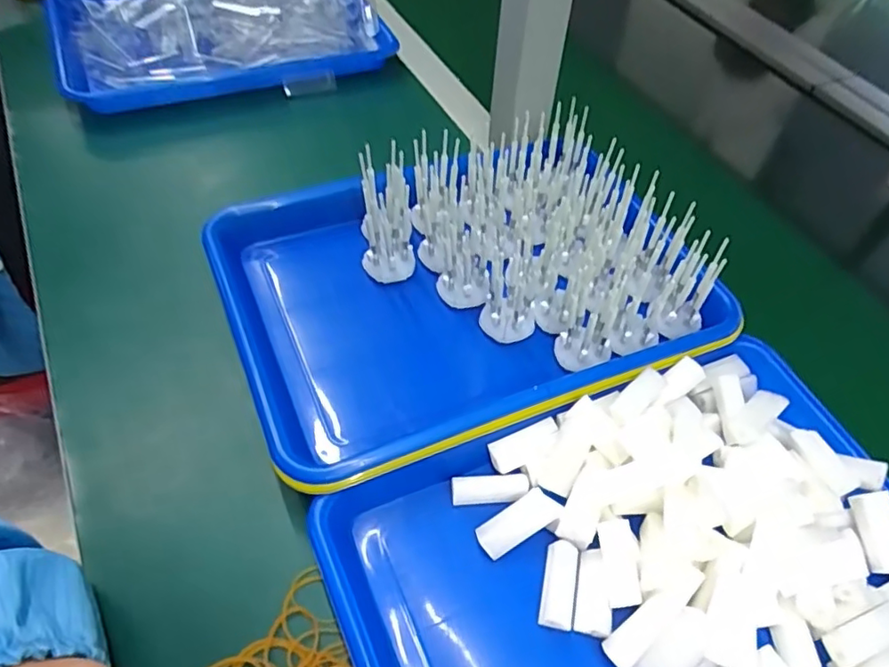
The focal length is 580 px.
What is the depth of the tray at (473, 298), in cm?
41.1
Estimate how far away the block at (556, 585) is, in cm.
32.3
